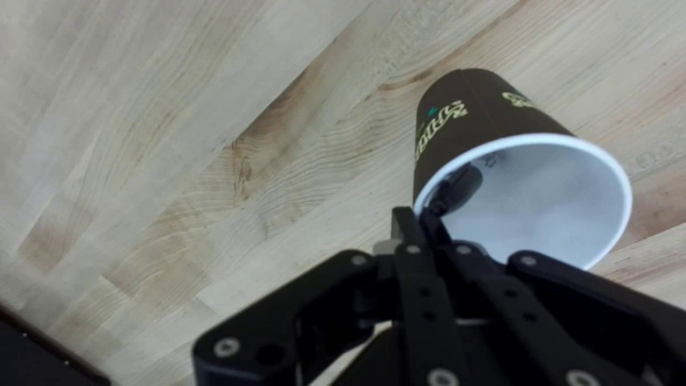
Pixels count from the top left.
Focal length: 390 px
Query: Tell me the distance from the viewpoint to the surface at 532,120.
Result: 5.8in.
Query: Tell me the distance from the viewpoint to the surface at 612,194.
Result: 6.0in.
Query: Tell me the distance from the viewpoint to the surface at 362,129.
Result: 11.4in.
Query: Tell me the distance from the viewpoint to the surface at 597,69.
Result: 9.3in.
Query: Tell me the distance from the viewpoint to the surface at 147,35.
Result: 11.2in.
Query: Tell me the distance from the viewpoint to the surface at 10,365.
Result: 19.7in.
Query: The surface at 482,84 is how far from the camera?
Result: 8.0in.
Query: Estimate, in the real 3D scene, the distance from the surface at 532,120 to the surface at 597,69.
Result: 5.1in.
